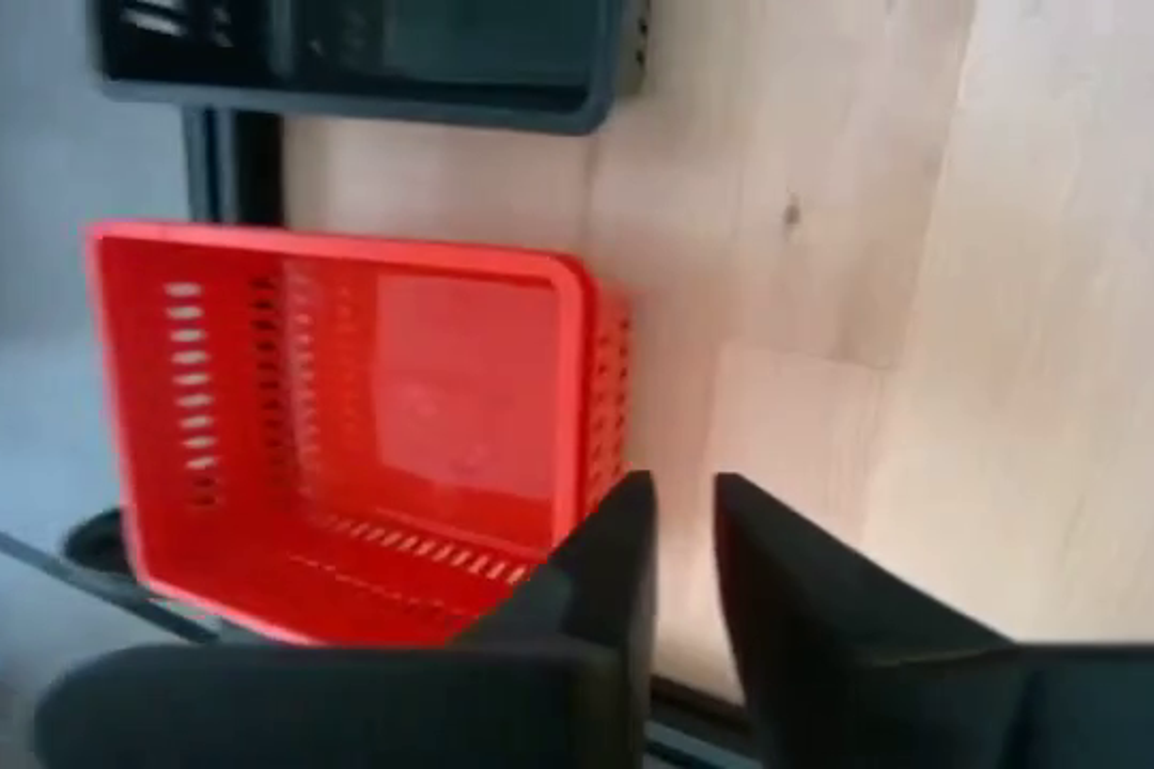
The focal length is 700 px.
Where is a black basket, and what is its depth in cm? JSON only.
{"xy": [522, 65], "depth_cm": 18.8}
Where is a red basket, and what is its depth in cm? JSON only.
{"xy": [370, 383], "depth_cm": 23.2}
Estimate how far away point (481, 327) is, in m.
0.212
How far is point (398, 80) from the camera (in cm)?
20.2
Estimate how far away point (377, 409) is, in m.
0.234
